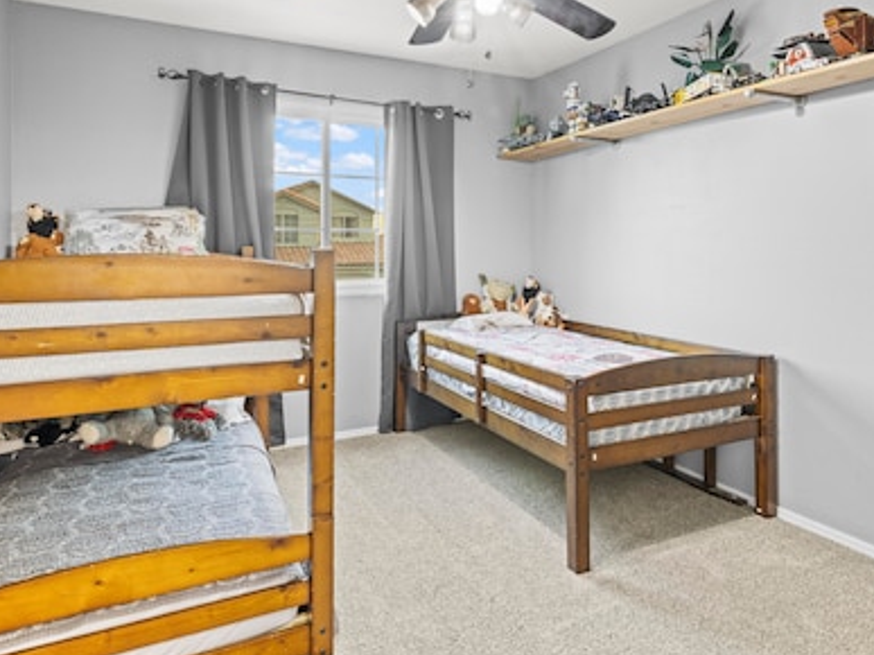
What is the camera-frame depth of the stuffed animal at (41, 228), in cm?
307.4
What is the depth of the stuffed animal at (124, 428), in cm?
253.5
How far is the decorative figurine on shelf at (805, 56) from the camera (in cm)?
250.6
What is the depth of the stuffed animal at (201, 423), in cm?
270.7
